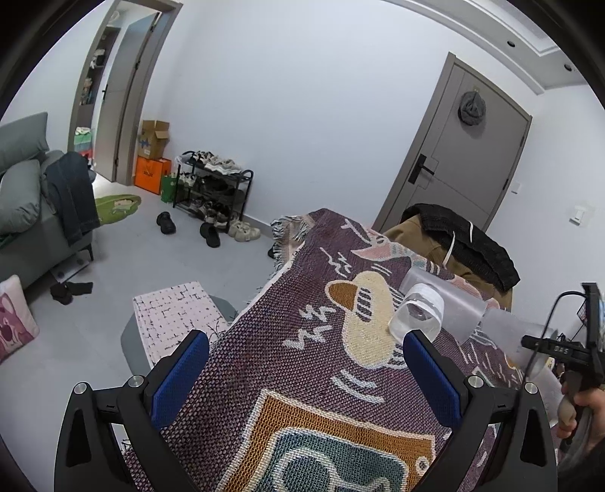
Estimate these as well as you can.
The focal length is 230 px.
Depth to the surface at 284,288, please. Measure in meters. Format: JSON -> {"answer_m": 0.240}
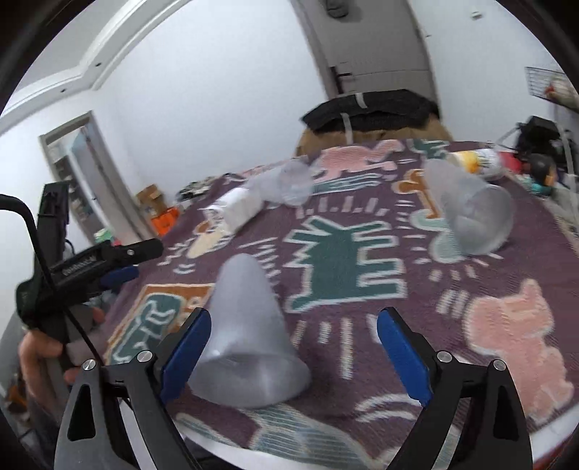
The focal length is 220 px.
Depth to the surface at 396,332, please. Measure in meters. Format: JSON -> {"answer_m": 0.087}
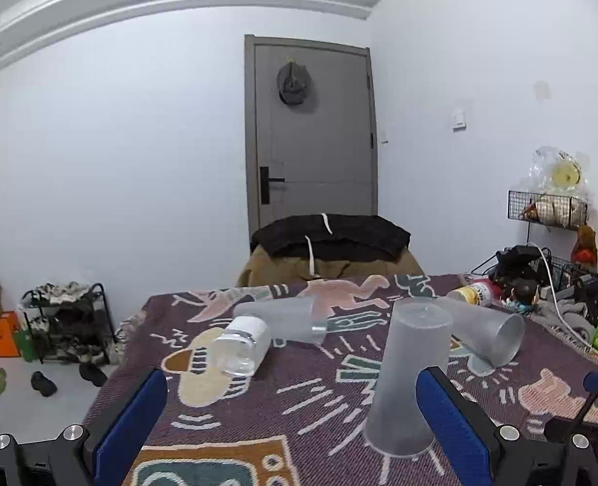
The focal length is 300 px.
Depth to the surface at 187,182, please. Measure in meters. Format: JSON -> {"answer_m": 1.746}
